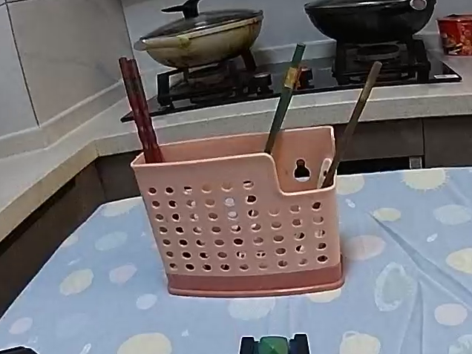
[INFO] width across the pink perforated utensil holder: 18.0 cm
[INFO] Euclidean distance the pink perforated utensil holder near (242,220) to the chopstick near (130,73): 18.9 cm
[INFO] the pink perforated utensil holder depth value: 41.8 cm
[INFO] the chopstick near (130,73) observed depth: 42.6 cm
